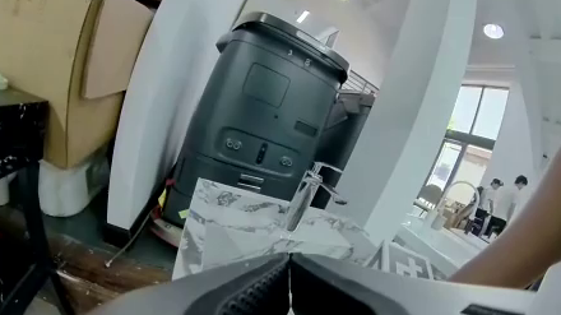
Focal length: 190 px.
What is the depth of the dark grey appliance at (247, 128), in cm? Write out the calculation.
True span: about 51.8 cm
Edge pixels: (195, 111), (315, 151)
Span in the image = sqrt((315 - 195)^2 + (151 - 111)^2) = 126 px
Depth = focal length * true span / span in the image = 190 * 51.8 / 126 = 78.1 cm
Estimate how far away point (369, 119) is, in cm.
75.4
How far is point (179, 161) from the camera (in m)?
0.729
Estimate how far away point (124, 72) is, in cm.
43.0
